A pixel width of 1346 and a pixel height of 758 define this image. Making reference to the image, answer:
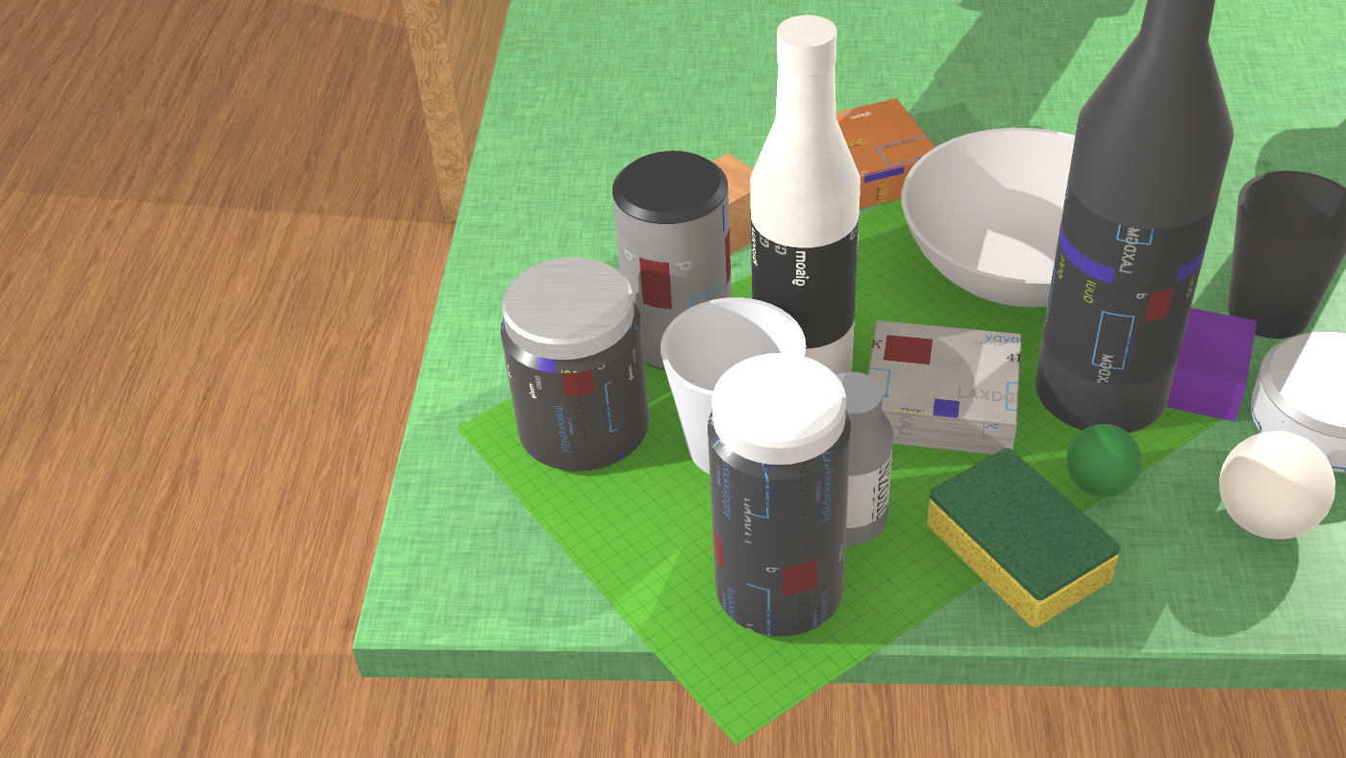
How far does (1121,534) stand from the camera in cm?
81.1

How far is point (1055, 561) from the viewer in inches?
30.03

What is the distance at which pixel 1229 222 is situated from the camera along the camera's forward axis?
99.2cm

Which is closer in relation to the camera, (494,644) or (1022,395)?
(494,644)

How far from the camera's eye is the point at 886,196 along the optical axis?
1022mm

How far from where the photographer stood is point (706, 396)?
794 millimetres

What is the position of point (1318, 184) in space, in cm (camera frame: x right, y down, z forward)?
(38.2, -11.5, 89.1)

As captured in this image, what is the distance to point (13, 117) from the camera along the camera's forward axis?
7.837 feet

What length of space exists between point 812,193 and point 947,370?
144 millimetres

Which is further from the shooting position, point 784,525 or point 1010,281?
point 1010,281

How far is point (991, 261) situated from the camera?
97.0 cm

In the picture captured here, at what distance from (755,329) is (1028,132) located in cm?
26.8

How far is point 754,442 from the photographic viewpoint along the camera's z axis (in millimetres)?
675

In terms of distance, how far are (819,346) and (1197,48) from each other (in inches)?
10.42

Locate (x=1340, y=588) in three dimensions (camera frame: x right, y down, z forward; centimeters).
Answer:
(34.5, 10.8, 77.8)

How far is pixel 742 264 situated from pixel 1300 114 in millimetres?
426

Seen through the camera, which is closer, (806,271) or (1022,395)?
(806,271)
